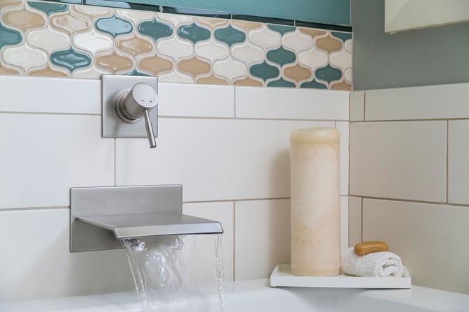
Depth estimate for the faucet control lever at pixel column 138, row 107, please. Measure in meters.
1.58 m.
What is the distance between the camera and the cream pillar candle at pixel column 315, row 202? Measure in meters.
1.68 m.
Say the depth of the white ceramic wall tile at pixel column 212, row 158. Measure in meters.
1.74 m.
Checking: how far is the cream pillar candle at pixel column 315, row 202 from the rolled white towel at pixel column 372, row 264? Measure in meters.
0.14 m.
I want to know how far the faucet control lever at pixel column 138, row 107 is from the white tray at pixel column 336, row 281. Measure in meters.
0.44 m.
